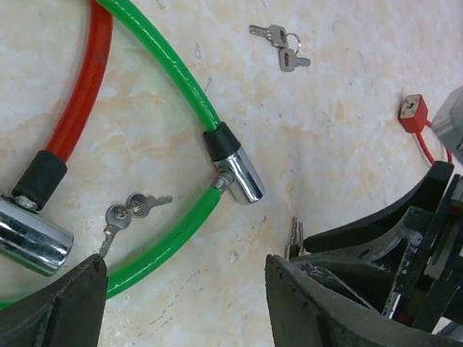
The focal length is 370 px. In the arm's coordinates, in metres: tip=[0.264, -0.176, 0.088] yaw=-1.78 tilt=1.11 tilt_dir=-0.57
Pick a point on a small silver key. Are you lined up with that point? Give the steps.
Small silver key: at (290, 60)
Spot straight below the gripper: (114, 265)
Gap right in the picture ≈ 0.155 m
Gap up in the picture ≈ 0.170 m
Picture right, in the arm's axes = (cos(yaw), sin(yaw)) = (cos(-1.78), sin(-1.78)) = (-0.208, -0.978)
Picture up, in the arm's axes = (-sin(yaw), cos(yaw)) = (0.978, -0.208)
Move = gap right * picture right + gap up * picture up = 0.155 * (-0.208, -0.978) + 0.170 * (0.978, -0.208) = (0.134, -0.187) m
New position = tip + move = (0.264, -0.176) + (0.134, -0.187) = (0.398, -0.363) m
Distance to move = sqrt(0.134^2 + (-0.187)^2) = 0.230 m
Lined up (within 0.02 m)? 0.230 >= 0.02, so no
